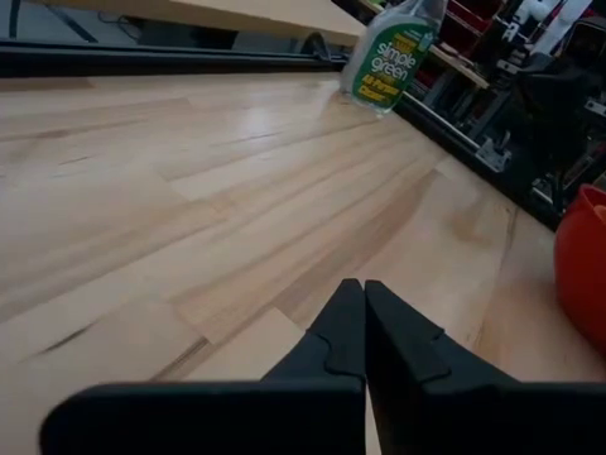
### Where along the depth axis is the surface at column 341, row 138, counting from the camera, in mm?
About 520 millimetres.

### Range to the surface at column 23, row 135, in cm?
About 28.1 centimetres.

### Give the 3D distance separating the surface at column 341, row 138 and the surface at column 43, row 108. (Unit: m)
About 0.318 metres.

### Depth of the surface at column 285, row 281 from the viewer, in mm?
About 288 millimetres.

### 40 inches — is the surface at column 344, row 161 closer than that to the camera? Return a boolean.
True

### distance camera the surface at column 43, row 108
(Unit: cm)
About 31.1 centimetres.

